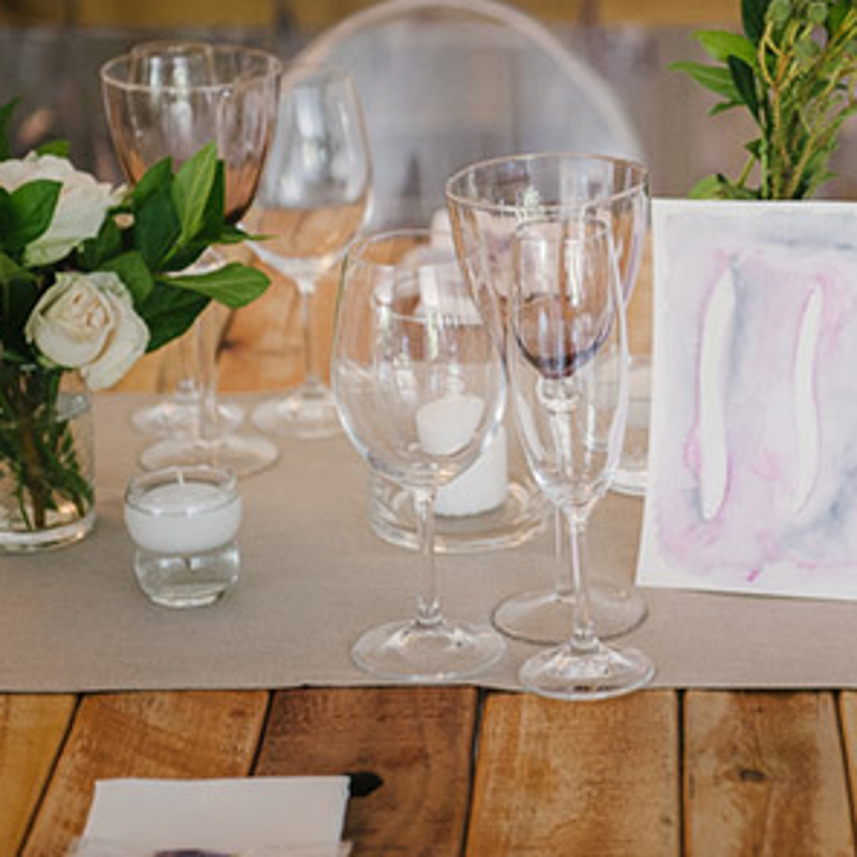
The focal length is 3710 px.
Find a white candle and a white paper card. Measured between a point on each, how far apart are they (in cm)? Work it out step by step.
White candle: at (183, 516), depth ~ 162.0 cm
White paper card: at (788, 400), depth ~ 163.8 cm
Offset in the image plane ~ 26.9 cm
Depth offset = 163.8 - 162.0 = 1.8 cm
Total distance = sqrt(offset in the image plane**2 + depth offset**2) = sqrt(26.9**2 + 1.8**2) = 27.0 cm
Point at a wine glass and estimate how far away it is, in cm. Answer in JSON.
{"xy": [490, 282], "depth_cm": 152.7}
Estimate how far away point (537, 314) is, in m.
1.504
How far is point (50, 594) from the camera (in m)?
1.638
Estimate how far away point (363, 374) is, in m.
1.548
